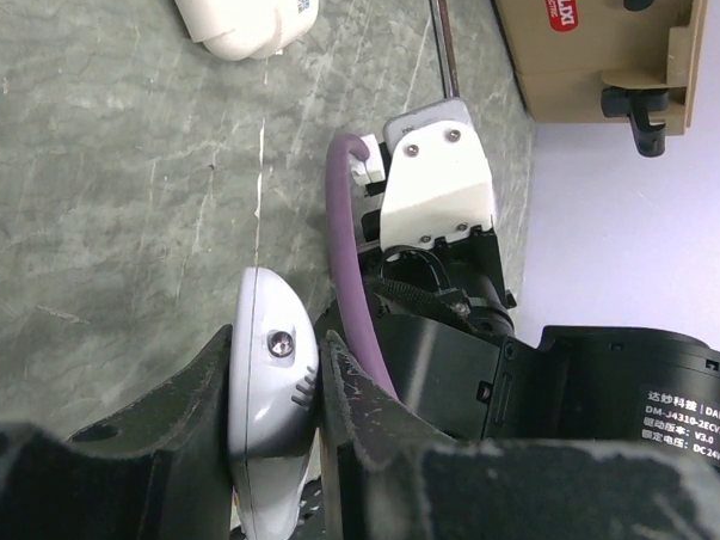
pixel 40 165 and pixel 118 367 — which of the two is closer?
pixel 40 165

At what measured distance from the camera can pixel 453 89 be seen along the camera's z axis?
45.9 cm

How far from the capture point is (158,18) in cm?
19.8

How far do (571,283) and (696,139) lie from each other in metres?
0.24

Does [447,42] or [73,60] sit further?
[447,42]

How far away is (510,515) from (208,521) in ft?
0.24

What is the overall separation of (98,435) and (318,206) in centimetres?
24.6

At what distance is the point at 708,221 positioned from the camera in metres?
0.70

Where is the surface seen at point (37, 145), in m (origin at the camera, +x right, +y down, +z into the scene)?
(-0.108, -0.042, 0.162)

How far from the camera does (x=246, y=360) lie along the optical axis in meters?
0.11

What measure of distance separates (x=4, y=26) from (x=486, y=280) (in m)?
0.24

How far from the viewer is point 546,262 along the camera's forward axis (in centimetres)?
79.3

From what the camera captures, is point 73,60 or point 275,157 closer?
point 73,60

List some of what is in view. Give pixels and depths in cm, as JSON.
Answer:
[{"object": "remote control", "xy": [271, 348], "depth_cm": 10.9}]

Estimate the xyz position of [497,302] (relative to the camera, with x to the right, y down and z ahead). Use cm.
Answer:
(7.1, 1.7, 28.0)

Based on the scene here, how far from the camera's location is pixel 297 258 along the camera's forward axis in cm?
29.5

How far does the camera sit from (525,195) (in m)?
0.74

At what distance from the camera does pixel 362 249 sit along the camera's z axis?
0.975 ft
